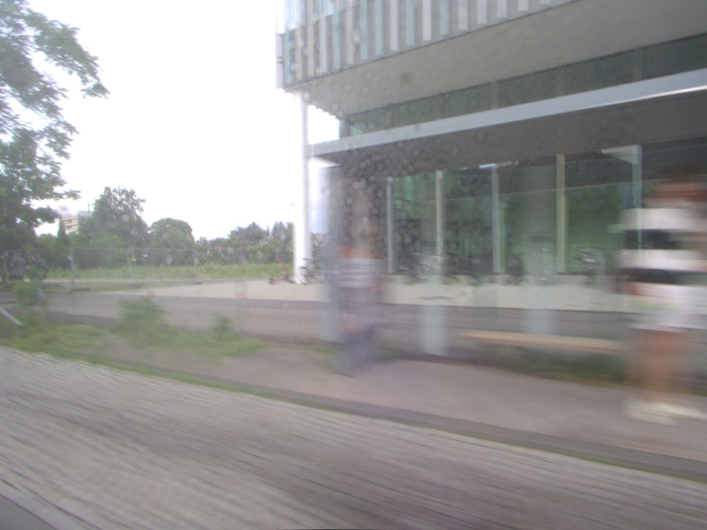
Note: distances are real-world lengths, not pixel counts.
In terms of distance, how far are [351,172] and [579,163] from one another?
2.47 meters

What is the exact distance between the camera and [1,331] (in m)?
8.57

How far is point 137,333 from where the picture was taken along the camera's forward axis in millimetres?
7650

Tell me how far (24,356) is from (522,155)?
25.3ft

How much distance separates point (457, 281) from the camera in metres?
16.4

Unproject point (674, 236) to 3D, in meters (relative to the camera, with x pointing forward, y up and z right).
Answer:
(3.55, 0.21, 2.50)

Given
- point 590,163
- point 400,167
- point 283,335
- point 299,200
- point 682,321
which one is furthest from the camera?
point 299,200

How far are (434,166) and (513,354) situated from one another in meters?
2.54

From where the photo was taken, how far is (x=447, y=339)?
682cm

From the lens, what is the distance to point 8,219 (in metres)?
28.6

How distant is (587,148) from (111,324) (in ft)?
29.6

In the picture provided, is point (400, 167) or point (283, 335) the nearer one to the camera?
point (400, 167)

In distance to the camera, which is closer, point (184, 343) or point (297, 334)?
point (184, 343)

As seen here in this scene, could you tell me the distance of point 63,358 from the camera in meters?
6.39

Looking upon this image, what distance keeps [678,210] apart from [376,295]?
10.2 feet

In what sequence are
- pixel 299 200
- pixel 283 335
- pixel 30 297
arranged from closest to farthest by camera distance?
pixel 283 335 → pixel 30 297 → pixel 299 200

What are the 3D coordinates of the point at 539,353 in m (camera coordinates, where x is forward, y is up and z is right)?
(5.01, -0.96, 2.09)

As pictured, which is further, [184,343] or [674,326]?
[184,343]

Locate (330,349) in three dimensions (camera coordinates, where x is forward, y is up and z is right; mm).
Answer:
(6169, -1162, -339)

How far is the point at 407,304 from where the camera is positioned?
436 inches

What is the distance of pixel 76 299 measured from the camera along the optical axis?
48.5ft

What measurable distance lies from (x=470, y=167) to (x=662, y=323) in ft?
8.51

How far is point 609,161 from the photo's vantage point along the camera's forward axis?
4.71 metres
